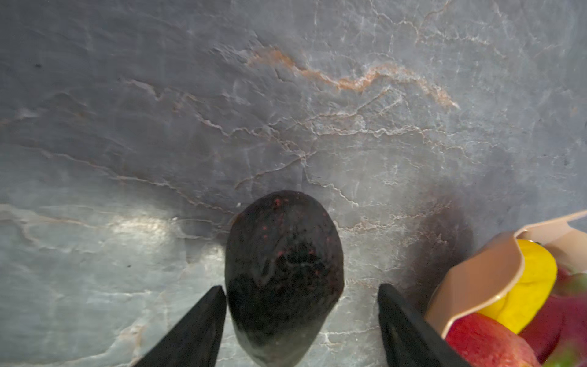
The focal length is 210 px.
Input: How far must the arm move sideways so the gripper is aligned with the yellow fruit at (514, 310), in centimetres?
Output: right 17.2 cm
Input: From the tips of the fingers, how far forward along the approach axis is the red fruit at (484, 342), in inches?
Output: 0.4 in
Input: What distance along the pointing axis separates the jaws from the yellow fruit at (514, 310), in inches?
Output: 1.5 in
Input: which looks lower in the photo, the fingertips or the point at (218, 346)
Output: the point at (218, 346)
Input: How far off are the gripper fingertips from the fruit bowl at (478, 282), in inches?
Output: 5.5 in
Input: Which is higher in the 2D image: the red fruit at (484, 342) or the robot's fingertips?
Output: the robot's fingertips
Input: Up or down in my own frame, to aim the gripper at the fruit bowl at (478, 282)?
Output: down
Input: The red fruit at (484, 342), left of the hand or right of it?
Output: right
